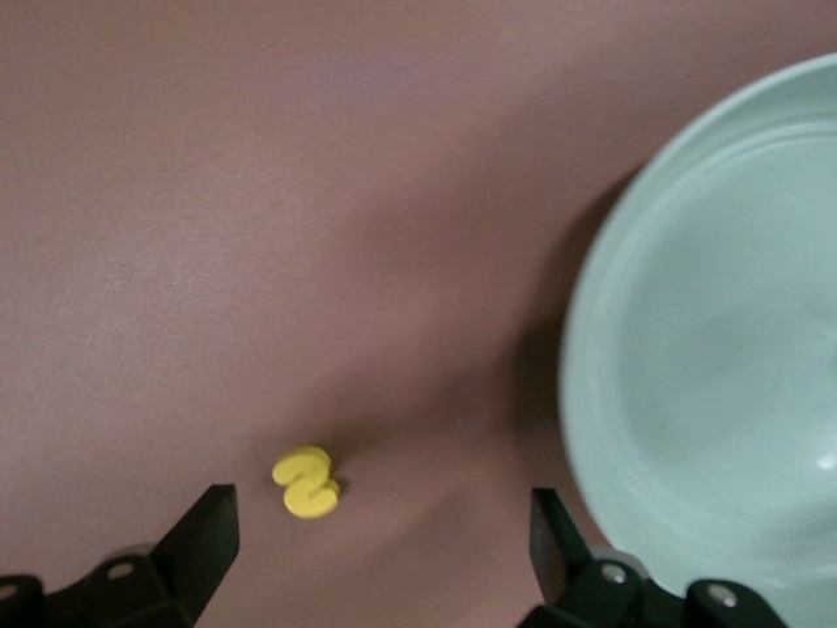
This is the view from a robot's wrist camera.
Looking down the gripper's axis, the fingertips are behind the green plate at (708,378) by 1 in.
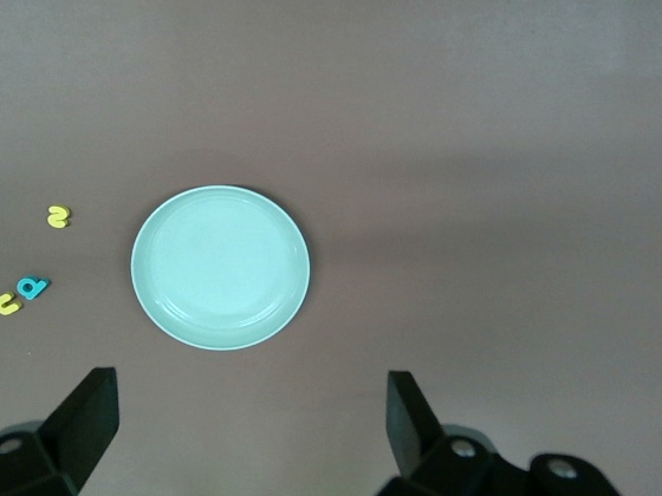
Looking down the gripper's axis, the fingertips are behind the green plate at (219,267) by 14 in.
